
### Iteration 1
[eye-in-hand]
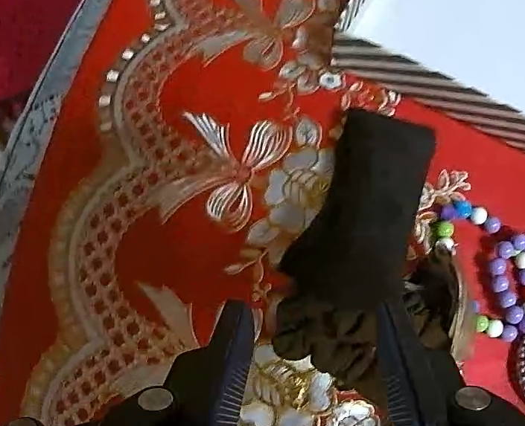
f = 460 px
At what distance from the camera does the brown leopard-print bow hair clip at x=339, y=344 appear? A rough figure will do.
20 cm
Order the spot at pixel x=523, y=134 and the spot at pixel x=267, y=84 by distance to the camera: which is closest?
the spot at pixel x=523, y=134

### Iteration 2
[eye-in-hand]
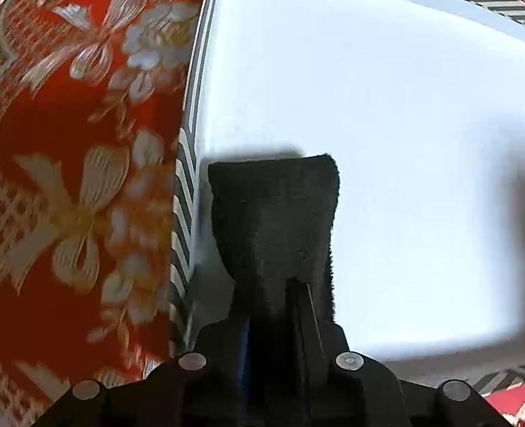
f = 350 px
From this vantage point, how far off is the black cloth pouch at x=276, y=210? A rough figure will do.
12 cm
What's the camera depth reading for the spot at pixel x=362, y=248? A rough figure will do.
15 cm
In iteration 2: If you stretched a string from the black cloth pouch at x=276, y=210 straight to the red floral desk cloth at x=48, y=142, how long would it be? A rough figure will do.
12 cm
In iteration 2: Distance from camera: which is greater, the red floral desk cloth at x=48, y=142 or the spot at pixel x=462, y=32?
the spot at pixel x=462, y=32
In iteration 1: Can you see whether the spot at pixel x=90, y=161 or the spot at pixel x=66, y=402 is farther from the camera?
the spot at pixel x=90, y=161
